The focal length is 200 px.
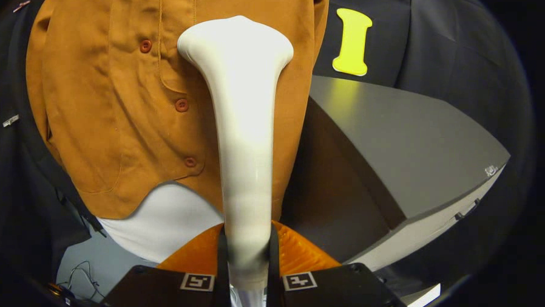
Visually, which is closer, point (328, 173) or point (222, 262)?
point (222, 262)

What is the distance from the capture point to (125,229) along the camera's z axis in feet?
0.843

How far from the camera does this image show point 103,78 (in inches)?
5.67

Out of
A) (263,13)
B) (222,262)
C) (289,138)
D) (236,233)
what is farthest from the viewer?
(289,138)

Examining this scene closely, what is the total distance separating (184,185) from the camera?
243 millimetres

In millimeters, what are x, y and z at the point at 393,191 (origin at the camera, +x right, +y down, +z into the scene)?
(71, 26, 99)

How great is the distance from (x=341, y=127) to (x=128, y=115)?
21.9 cm

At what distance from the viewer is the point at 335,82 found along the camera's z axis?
0.971 ft

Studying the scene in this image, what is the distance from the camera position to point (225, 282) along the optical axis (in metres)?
0.071

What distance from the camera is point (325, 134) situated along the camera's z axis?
0.601 feet

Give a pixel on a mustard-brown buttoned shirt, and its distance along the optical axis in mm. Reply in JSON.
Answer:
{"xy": [111, 78], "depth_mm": 148}

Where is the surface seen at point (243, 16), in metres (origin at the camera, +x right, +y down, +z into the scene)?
(-0.024, -0.150, 0.145)

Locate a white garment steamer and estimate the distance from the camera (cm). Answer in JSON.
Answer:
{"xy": [242, 115], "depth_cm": 11.8}

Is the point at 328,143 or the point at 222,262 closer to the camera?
the point at 222,262

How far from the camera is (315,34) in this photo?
0.611 feet

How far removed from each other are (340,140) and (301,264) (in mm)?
112

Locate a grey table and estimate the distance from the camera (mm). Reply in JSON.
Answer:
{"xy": [403, 139], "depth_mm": 157}

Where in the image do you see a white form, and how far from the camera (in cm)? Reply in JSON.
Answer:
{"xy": [166, 221], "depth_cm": 26.4}

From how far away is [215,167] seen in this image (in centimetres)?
23.1

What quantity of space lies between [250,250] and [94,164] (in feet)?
0.788

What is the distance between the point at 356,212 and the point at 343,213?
18mm
